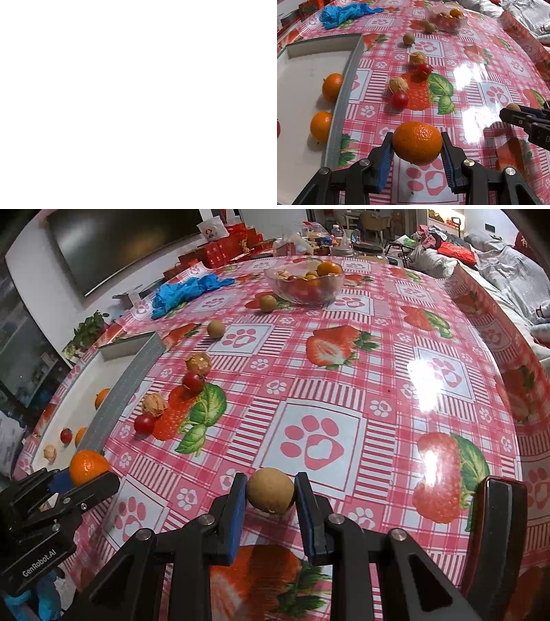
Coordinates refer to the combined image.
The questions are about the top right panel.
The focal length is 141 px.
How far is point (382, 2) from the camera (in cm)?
48.1
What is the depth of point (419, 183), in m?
0.130
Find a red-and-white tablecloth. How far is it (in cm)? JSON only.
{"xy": [496, 71], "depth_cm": 26.4}
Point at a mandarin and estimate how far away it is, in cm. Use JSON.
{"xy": [417, 143], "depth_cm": 9.1}
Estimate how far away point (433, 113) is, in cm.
18.5
